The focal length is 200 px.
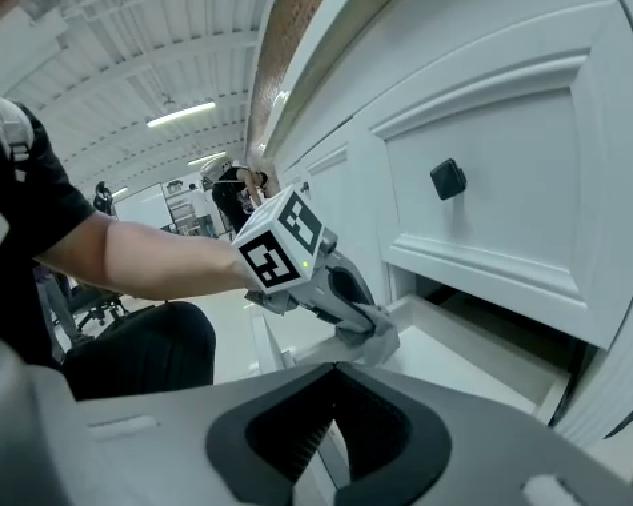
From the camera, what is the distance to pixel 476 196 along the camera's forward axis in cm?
14.1

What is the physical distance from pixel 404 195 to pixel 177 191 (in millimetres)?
6813

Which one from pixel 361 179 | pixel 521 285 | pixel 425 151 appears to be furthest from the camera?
pixel 361 179

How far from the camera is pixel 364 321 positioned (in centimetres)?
24.1

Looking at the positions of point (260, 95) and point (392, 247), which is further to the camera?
point (260, 95)

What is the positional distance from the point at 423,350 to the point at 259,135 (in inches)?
168.11

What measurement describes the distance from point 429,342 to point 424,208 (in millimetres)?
220

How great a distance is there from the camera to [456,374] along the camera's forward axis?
20.8cm

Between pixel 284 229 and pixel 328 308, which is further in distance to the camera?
pixel 328 308

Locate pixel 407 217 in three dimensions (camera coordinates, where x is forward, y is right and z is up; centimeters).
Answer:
(23.4, 11.2, 4.5)

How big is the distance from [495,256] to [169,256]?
359 millimetres

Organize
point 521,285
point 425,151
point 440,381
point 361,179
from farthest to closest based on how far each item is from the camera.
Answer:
point 361,179
point 440,381
point 425,151
point 521,285

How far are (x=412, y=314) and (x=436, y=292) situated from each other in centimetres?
9.6

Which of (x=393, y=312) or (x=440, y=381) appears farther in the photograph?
(x=393, y=312)

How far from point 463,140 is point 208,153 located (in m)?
7.276

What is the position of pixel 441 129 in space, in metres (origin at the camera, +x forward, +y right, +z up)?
(0.148, 0.110, 0.115)

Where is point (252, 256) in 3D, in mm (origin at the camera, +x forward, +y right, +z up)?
(193, -62, -3)

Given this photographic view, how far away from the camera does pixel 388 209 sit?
10.24 inches

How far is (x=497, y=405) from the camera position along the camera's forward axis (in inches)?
1.75

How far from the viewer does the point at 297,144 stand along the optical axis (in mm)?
502

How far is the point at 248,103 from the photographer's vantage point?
3.680 metres

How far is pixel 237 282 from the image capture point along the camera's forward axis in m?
0.251

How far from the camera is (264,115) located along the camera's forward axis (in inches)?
107.23
